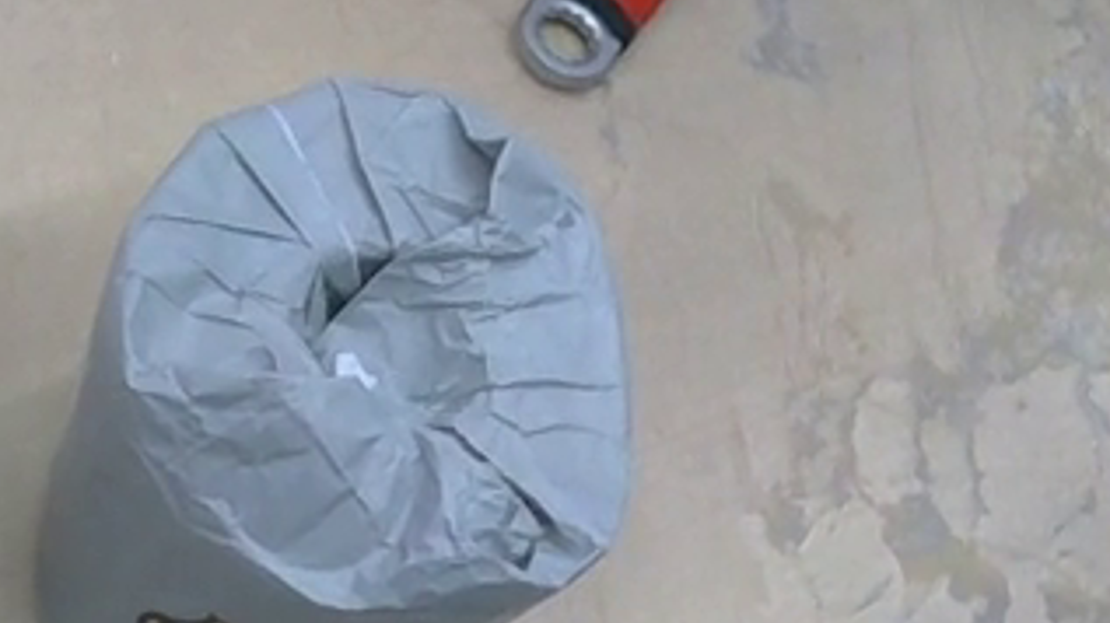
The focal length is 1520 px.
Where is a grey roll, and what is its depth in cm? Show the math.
Location: (344, 442)
Opposite edges: (92, 346), (624, 496)
Size in the image = √((624 − 92)² + (496 − 346)²) = 553 px
Physical size ≈ 10.1 cm
Distance from the camera = focal length × physical size ÷ size in the image = 1520 × 10.1 ÷ 553 = 27.8 cm
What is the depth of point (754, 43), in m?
0.503
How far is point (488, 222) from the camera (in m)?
0.295
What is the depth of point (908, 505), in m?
0.453
